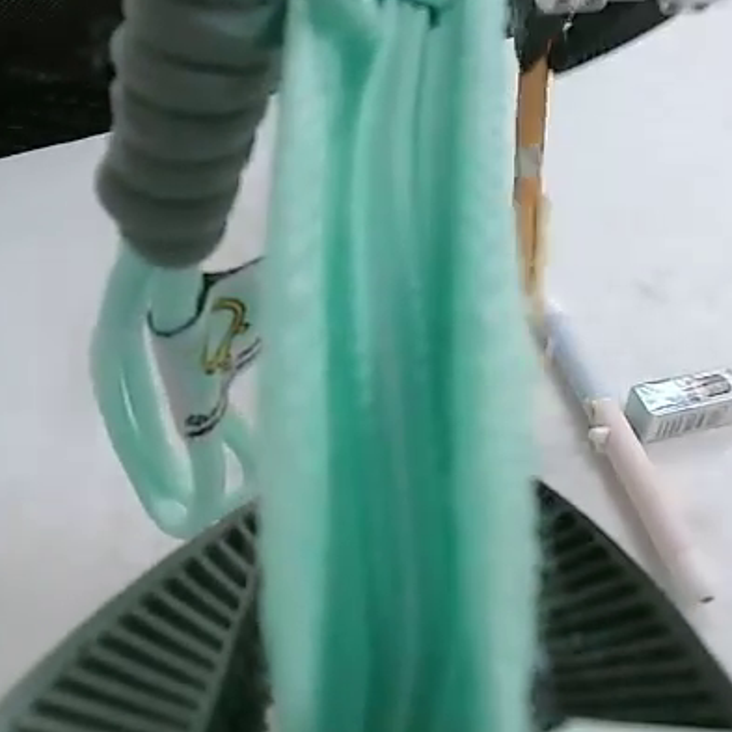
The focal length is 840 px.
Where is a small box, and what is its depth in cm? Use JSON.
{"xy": [704, 397], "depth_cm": 30.7}
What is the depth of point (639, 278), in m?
0.375
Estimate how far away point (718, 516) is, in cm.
28.5
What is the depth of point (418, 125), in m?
0.097
